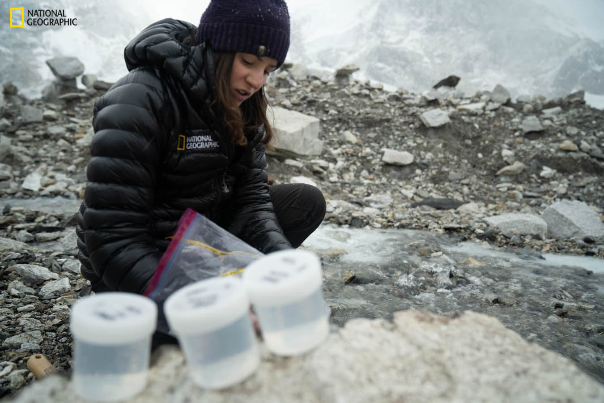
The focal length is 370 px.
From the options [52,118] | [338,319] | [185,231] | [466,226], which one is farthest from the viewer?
[52,118]

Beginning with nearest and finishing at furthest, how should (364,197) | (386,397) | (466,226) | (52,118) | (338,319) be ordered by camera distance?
(386,397) → (338,319) → (466,226) → (364,197) → (52,118)

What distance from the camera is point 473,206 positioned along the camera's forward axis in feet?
14.6

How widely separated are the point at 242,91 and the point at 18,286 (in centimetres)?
186

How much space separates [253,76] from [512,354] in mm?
1267

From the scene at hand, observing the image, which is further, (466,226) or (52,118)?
(52,118)

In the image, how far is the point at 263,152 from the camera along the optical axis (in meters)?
2.03

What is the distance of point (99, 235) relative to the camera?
124 cm

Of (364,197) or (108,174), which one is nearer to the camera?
(108,174)

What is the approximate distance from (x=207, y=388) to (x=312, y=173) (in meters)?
4.38

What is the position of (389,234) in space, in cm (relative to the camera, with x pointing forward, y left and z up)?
(362, -86, -33)

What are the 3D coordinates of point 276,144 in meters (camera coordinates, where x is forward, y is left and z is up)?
(4.96, 0.34, 0.76)

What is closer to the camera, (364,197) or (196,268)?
(196,268)

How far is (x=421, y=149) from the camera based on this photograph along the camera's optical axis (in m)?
5.72

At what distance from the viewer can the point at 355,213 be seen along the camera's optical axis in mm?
4066

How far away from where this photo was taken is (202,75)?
142 cm

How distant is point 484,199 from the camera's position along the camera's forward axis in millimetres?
4902

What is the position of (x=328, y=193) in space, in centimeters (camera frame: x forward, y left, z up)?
(473, -33, 11)

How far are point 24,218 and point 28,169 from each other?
1980 mm

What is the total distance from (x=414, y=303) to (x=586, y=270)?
5.30ft

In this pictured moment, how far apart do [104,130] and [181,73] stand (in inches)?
13.6

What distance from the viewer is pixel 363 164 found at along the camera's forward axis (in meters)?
5.50

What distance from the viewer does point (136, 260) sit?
4.07ft
